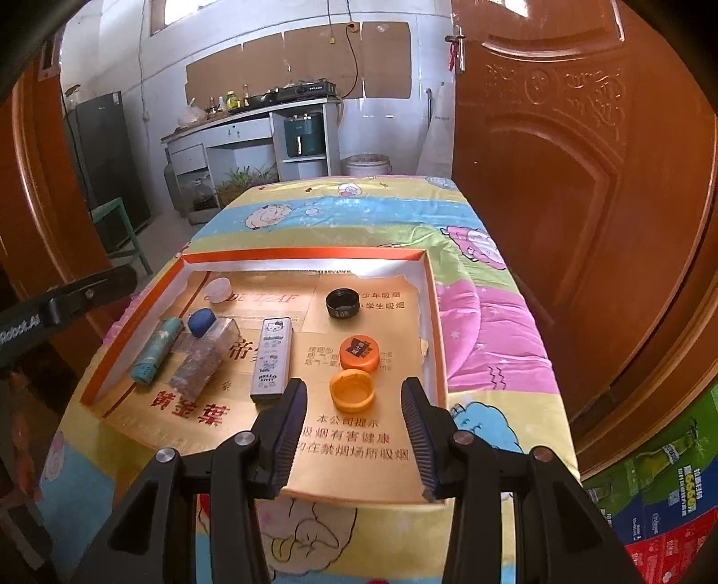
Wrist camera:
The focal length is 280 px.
The point at (161,149) is how far from the camera? (Unit: cm)
approximately 173.6 cm
Depth of the point at (522,409) from the viewer? (Unit: cm)
approximately 17.0 cm
the point at (403,250) vs the point at (224,95), which is further away
the point at (224,95)
Is the point at (394,249) nearer the camera than the point at (225,112), or is it the reverse?
the point at (394,249)
Estimate the camera's range to the point at (528,118). (Unit: cm)
approximately 42.0 cm
